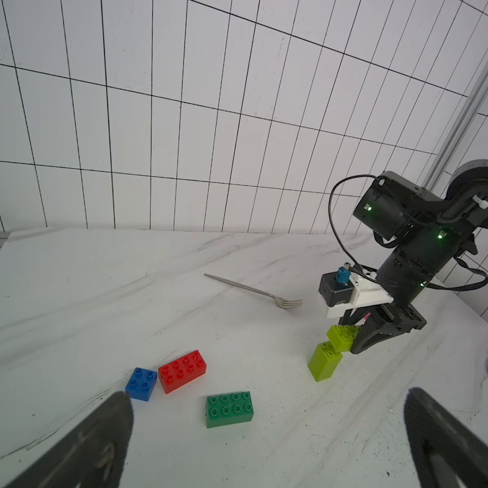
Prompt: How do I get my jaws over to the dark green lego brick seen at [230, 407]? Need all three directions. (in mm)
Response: Left by 43 millimeters / down by 267 millimeters / forward by 178 millimeters

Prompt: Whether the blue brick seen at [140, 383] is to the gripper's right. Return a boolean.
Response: False

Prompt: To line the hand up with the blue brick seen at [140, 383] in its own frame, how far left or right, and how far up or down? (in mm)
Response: Left by 162 millimeters / down by 233 millimeters

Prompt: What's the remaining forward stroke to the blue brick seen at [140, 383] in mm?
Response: Approximately 187 millimeters

